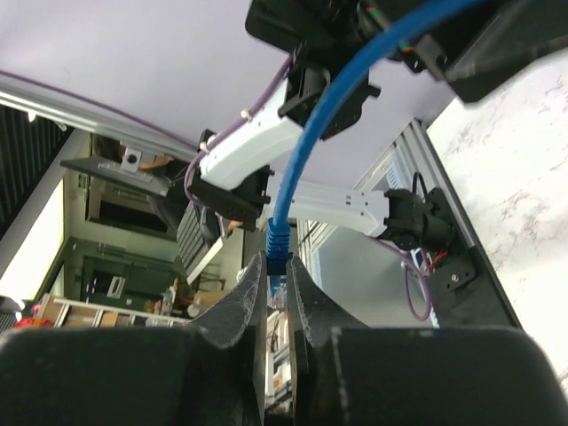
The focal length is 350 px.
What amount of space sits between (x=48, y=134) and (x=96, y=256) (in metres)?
1.81

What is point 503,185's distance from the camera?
54.0 centimetres

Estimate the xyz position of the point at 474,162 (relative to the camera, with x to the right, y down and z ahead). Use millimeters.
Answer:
(337, -90, 606)

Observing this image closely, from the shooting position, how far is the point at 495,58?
143 millimetres

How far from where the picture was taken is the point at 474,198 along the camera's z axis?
58.6cm

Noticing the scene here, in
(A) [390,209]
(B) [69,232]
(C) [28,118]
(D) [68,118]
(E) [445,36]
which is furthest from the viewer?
(B) [69,232]

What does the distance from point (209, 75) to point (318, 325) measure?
2.357 feet

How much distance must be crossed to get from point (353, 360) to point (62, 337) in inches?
1.12

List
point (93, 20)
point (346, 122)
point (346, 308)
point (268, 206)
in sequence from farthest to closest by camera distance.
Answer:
point (346, 308), point (93, 20), point (268, 206), point (346, 122)

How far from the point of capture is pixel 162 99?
740 mm

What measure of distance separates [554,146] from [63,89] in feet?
2.90

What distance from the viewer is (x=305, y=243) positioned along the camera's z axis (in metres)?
1.18

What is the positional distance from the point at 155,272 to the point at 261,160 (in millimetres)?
5301

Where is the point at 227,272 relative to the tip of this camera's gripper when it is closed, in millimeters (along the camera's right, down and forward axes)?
(-904, 941, 5603)

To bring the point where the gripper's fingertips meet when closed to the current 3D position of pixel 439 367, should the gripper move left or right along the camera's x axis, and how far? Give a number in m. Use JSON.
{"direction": "right", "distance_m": 0.016}

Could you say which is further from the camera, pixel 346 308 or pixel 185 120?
pixel 346 308

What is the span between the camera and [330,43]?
0.27 m

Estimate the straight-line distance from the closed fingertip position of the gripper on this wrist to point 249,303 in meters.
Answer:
0.06

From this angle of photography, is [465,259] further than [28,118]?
No

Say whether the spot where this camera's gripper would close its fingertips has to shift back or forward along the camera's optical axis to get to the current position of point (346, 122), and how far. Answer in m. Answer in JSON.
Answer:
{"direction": "forward", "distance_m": 0.170}

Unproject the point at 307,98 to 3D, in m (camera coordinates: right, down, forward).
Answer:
(0.023, -0.103, 0.311)

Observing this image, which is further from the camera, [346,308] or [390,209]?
[346,308]

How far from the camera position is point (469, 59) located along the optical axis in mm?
160

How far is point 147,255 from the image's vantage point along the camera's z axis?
17.340 feet

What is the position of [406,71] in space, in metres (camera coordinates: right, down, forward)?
(0.258, -0.295, 0.714)

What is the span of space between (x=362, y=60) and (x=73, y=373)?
0.360 feet

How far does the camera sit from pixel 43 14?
0.61m
